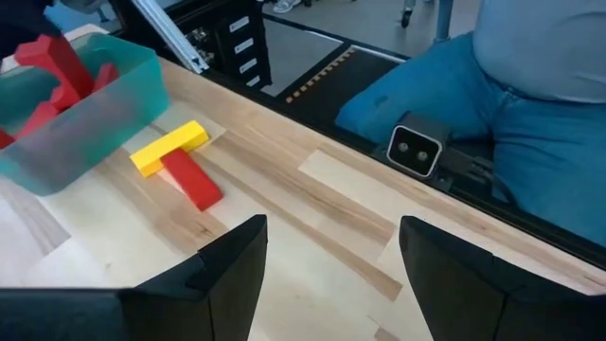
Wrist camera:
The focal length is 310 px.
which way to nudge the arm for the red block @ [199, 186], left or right Left.
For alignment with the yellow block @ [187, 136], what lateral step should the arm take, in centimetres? 13.6 centimeters to the left.
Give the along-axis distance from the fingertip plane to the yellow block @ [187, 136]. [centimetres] 22.0 centimeters.
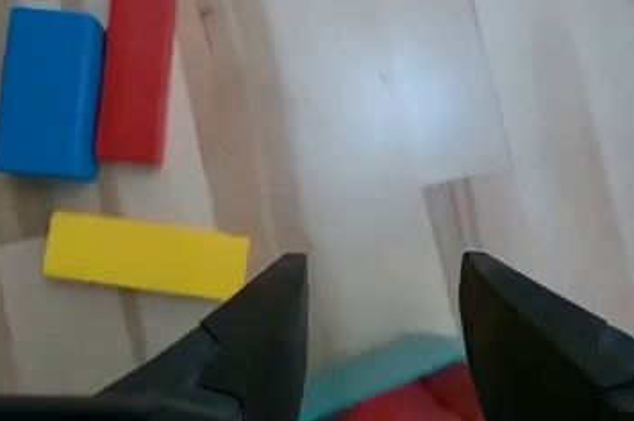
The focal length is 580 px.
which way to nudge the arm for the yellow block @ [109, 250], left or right Left.
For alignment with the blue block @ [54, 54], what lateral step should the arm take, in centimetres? 10.9 centimeters to the left.
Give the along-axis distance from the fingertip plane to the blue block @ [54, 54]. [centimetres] 11.5 centimeters.
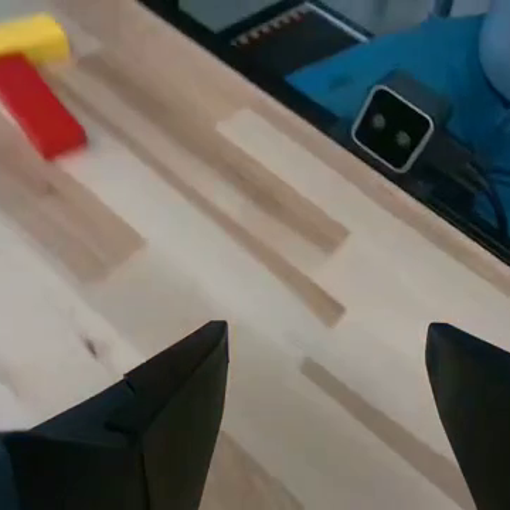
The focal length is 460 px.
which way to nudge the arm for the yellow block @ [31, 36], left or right Left.
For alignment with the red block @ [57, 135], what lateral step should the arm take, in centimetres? 13.4 centimeters to the left.
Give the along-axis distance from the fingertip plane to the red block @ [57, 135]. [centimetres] 15.7 centimeters.
